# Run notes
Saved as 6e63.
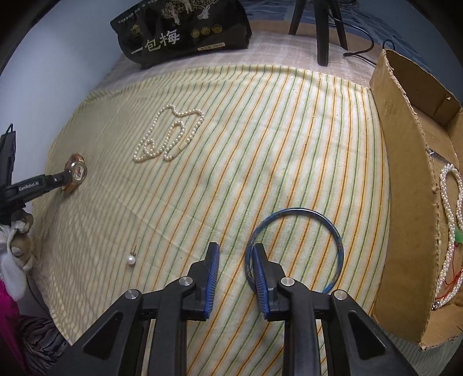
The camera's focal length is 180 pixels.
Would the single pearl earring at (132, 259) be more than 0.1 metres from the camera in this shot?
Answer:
yes
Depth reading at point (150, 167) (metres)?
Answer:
about 0.163 metres
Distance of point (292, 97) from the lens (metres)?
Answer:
about 0.151 metres
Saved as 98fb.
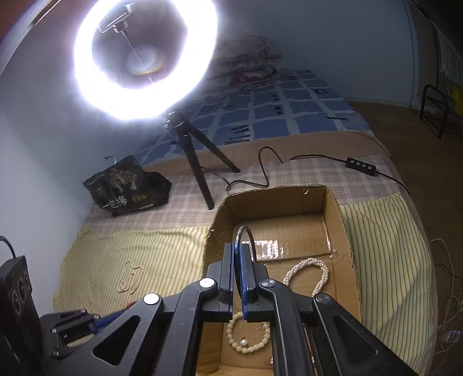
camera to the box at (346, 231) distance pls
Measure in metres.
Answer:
about 0.182 metres
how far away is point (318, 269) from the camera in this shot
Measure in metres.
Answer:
about 0.217 metres
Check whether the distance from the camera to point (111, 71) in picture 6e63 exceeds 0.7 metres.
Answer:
no
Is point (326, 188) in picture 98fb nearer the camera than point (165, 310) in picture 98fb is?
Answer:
no
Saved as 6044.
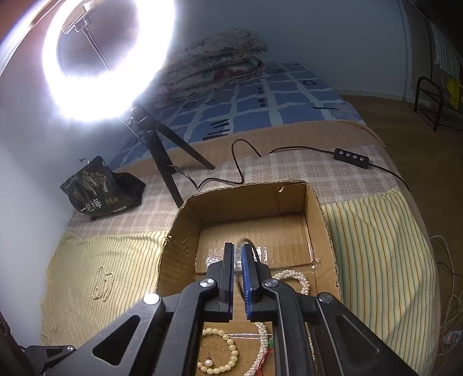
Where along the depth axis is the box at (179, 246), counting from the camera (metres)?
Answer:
about 0.220 metres
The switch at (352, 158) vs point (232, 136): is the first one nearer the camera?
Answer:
yes
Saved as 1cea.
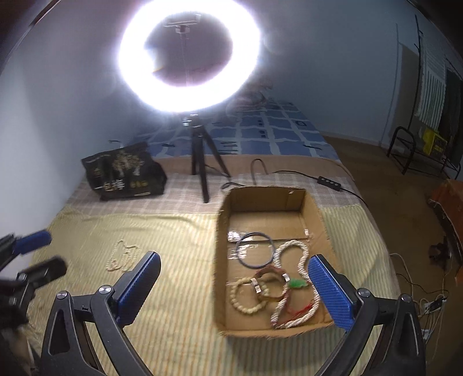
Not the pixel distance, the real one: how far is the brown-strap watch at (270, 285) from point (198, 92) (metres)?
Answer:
about 0.375 metres
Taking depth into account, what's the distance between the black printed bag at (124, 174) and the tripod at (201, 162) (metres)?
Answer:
about 0.213 metres
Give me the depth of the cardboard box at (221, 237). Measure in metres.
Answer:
about 0.296 metres
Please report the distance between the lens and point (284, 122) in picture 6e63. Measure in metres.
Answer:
about 0.145 metres
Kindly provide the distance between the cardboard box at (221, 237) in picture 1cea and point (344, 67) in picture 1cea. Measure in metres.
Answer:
about 1.787 metres
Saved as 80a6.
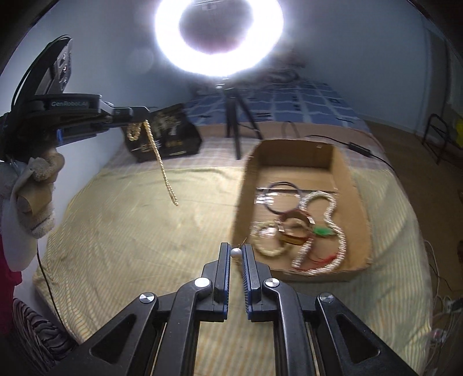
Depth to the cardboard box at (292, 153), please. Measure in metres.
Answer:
about 0.352 metres
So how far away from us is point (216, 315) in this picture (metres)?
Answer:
about 0.060 metres
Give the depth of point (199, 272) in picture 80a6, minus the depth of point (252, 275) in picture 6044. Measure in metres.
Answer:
0.164 metres
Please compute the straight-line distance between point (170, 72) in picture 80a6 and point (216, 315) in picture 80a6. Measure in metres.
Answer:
about 1.217 metres
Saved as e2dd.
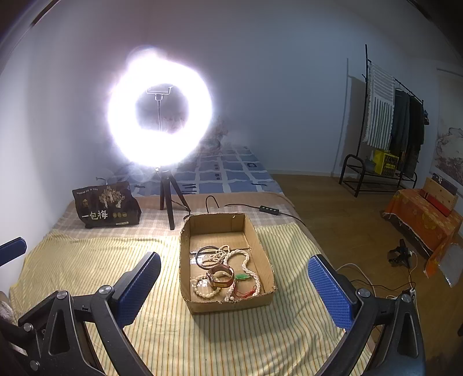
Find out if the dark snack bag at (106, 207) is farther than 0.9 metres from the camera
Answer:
no
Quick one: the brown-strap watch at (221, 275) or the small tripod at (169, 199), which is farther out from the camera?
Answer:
the small tripod
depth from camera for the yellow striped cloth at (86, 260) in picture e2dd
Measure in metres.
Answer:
about 0.356 metres
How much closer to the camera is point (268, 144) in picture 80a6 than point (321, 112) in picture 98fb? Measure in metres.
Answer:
0.174 metres
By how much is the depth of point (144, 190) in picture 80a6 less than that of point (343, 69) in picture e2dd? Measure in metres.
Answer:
0.933 metres
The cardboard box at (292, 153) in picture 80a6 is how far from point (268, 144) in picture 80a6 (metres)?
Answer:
about 0.054 metres
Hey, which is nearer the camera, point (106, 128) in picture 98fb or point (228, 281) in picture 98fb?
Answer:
point (228, 281) in picture 98fb
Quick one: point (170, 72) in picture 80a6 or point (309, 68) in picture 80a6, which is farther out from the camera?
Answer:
point (309, 68) in picture 80a6
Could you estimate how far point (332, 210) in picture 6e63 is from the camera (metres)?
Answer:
about 0.115 metres
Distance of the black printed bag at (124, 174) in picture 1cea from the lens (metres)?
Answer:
about 0.403 metres
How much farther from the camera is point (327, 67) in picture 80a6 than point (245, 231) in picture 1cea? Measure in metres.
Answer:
0.703 metres
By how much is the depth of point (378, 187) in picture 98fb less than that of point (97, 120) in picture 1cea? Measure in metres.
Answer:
0.302 metres
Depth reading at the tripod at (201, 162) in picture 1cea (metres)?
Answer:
about 0.399 metres
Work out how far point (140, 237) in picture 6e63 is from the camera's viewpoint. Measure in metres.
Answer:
about 0.142 metres
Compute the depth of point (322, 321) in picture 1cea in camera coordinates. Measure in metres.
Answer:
about 0.203 metres
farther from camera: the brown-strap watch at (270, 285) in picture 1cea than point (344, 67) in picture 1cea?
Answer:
no
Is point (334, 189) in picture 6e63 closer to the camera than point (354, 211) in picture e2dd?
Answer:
yes
